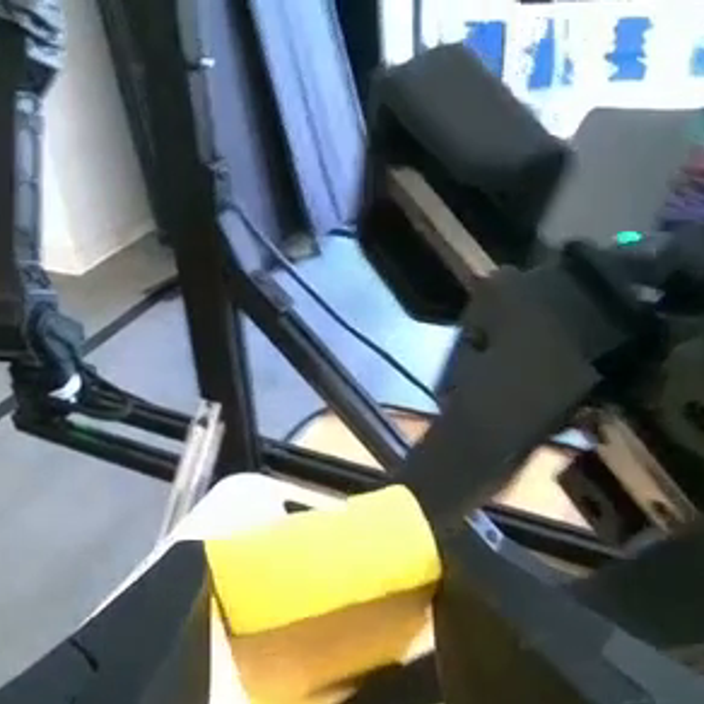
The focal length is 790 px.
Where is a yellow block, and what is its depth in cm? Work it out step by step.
Position in the image: (324, 579)
Edge pixels: (231, 640), (436, 579)
Size in the image = sqrt((436 - 231)^2 + (640 - 579)^2) = 214 px
Physical size: about 2.6 cm
Depth = focal length * physical size / size in the image = 790 * 2.6 / 214 = 9.6 cm
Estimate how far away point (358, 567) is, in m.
0.10
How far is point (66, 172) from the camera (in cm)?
314.0
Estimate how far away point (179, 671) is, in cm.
7.9
